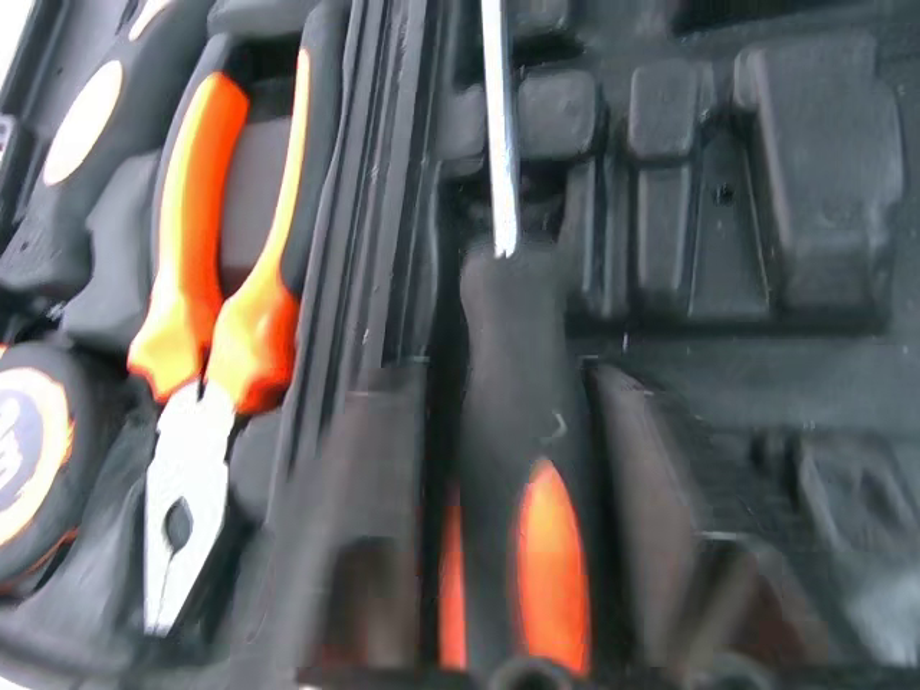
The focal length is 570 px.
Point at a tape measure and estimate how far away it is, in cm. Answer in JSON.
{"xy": [55, 434], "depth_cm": 12.9}
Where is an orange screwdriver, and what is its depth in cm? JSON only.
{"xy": [235, 348], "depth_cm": 11.8}
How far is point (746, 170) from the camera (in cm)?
10.3
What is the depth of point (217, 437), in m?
0.116
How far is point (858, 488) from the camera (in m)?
0.081
